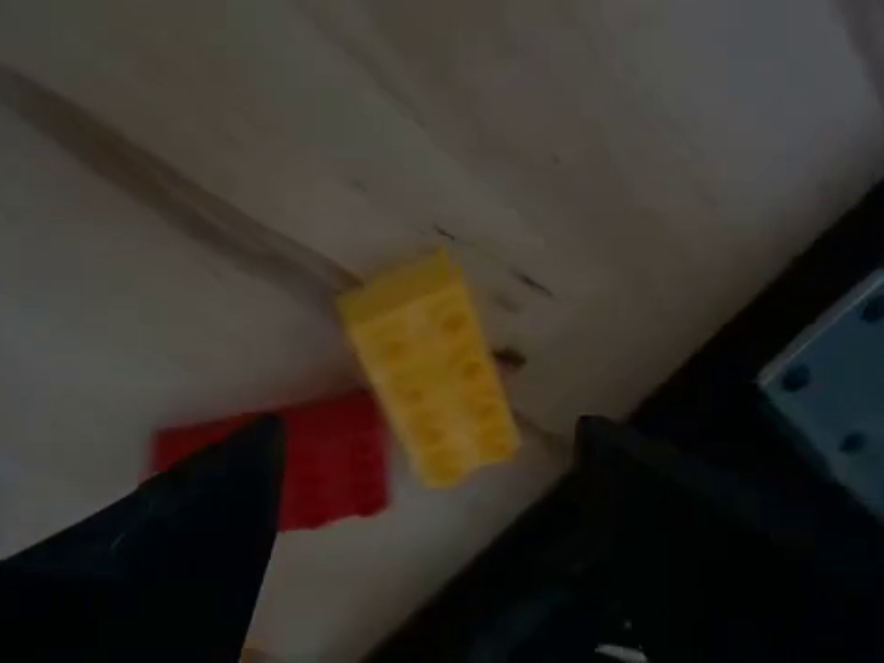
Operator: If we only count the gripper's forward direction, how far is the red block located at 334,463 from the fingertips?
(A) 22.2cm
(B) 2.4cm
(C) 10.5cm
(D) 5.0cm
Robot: D
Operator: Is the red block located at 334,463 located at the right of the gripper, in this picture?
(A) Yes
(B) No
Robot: B
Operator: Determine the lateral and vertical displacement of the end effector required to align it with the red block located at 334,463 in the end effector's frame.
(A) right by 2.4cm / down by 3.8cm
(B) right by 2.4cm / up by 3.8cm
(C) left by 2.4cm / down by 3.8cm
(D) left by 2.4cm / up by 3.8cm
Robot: C
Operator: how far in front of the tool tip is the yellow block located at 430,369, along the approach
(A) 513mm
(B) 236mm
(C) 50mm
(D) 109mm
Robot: C
